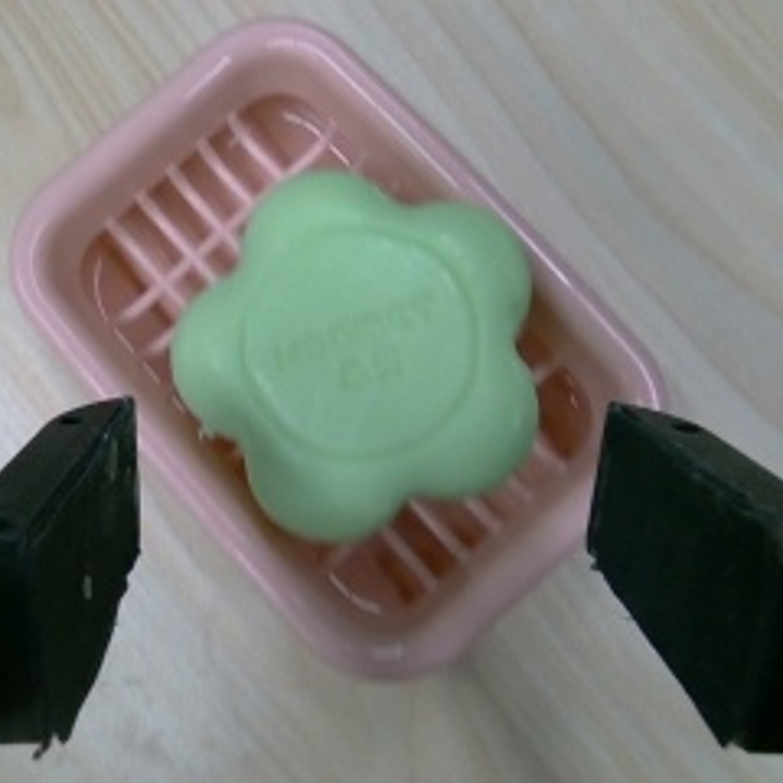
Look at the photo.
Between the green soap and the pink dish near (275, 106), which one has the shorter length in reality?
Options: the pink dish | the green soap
the green soap
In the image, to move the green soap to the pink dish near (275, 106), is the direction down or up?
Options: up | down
up
